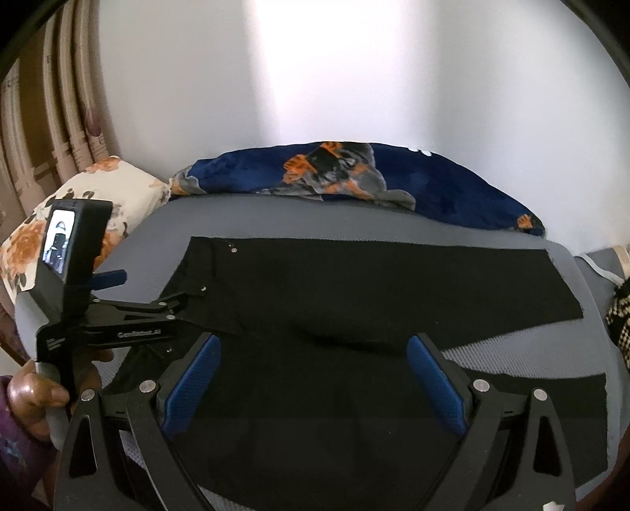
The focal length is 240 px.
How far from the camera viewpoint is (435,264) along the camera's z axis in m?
0.363

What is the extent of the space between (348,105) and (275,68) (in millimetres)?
197

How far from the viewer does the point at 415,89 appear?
37.1 centimetres

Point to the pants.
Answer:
[393,287]

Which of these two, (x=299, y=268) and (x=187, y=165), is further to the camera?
(x=187, y=165)

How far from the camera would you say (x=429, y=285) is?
33.4 cm

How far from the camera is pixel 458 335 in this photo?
0.890ft

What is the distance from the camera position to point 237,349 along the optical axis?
26.6cm

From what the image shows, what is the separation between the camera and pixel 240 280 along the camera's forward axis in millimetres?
354

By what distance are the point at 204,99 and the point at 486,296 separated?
0.787 metres

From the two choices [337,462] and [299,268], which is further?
[299,268]

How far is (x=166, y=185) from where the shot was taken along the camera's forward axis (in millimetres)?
623

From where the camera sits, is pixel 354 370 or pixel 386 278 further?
pixel 386 278

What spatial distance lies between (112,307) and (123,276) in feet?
0.387

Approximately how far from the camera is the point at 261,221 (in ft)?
1.599

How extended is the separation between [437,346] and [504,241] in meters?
0.318

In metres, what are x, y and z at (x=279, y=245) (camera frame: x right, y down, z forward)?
(-0.061, -0.038, 0.420)

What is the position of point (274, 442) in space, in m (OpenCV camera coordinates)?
(-0.040, 0.173, 0.193)
